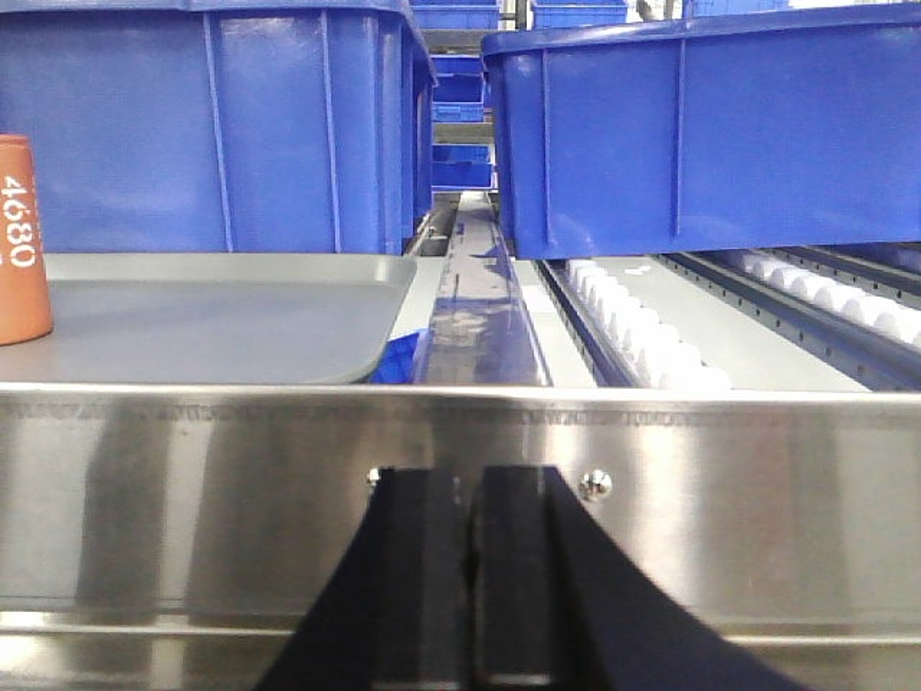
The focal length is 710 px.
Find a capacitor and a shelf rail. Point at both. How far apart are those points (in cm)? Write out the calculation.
Capacitor: at (22, 238), depth ≈ 28.9 cm
Shelf rail: at (691, 504), depth ≈ 18.1 cm
Offset across the image ≈ 24.8 cm
Depth offset = 28.9 - 18.1 = 10.8 cm
Straight-line distance = sqrt(offset across the image^2 + depth offset^2) = sqrt(24.8^2 + 10.8^2) = 27.0 cm
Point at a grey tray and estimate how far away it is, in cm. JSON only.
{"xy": [218, 324], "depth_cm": 33.3}
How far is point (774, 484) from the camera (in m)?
0.180
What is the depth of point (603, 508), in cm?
18.2
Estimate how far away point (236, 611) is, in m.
0.188
